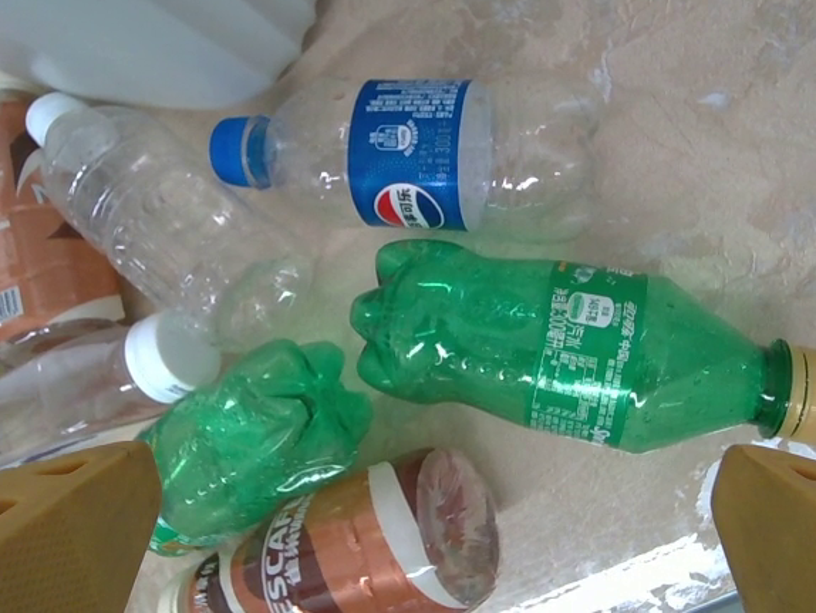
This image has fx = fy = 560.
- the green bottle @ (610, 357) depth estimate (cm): 17
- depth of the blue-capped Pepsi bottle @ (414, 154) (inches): 8
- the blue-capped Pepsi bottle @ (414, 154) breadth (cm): 5
